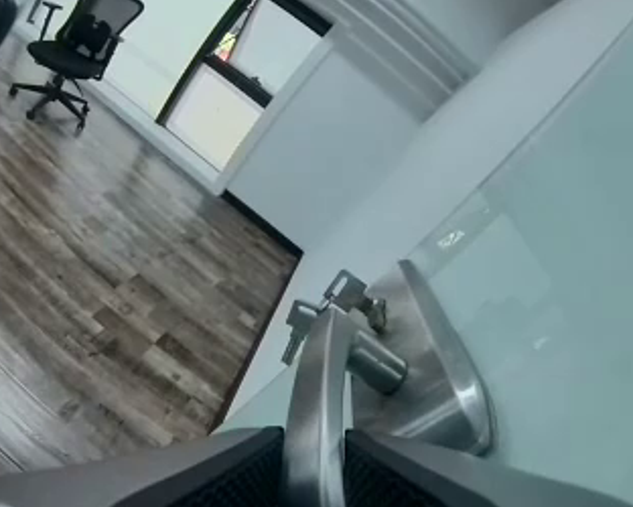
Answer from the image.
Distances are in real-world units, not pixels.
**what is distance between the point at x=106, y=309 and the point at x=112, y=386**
36.2 centimetres

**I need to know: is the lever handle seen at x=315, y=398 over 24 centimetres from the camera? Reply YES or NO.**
NO

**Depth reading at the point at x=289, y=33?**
228.6 centimetres

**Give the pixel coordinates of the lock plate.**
x=443, y=378

